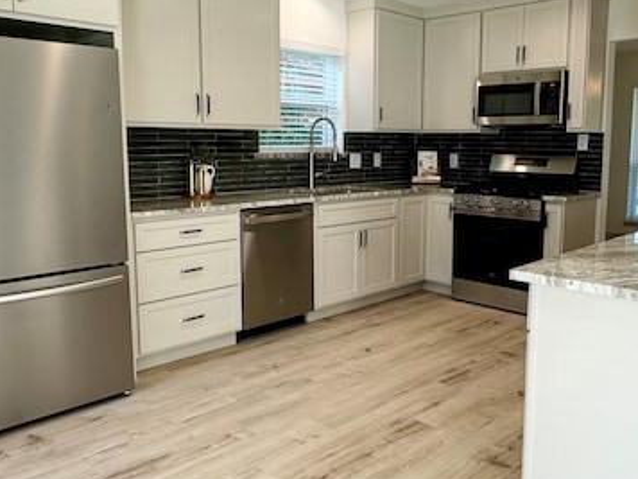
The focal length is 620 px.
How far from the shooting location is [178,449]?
2646mm

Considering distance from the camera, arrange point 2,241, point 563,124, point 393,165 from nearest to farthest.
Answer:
point 2,241, point 563,124, point 393,165

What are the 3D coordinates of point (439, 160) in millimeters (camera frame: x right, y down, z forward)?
(1106, -721, 5516)

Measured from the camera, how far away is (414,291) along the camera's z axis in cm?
517

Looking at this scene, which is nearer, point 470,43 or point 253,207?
point 253,207

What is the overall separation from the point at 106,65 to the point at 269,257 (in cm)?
155

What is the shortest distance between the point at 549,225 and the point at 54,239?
311cm

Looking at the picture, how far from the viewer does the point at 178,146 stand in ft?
13.2

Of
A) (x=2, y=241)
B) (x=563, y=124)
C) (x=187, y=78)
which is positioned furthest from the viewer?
(x=563, y=124)

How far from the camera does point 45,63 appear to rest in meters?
2.66

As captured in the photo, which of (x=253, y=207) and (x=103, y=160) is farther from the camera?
(x=253, y=207)

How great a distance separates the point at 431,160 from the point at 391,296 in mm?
1371

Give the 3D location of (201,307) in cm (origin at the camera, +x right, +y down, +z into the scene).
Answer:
(-67, 39, 364)

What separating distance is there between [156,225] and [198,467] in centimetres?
136

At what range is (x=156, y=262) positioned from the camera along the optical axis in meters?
3.39

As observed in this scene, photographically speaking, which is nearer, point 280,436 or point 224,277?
point 280,436

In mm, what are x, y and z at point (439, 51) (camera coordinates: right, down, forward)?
(1014, -1573, 5030)

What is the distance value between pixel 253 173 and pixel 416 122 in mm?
1587

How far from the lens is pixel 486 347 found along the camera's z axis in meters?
3.78

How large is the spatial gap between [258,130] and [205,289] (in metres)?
1.21

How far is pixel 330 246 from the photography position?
4328 millimetres

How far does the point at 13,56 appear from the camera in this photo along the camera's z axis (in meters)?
2.57

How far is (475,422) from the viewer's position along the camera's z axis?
2.80m
